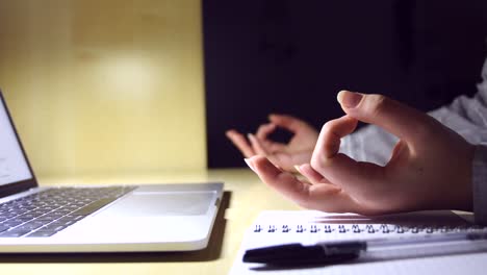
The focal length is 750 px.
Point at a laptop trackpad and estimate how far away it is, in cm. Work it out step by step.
Pixel: (161, 204)
Edge pixels: (97, 215), (213, 200)
Size in the image = sqrt((213 - 97)**2 + (215 - 200)**2) = 117 px
True size ~ 8.5 cm
Distance = focal length * true size / size in the image = 750 * 8.5 / 117 = 54.5 cm
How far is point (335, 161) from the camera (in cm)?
44.3
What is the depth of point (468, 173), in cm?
45.4
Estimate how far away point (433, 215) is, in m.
0.492
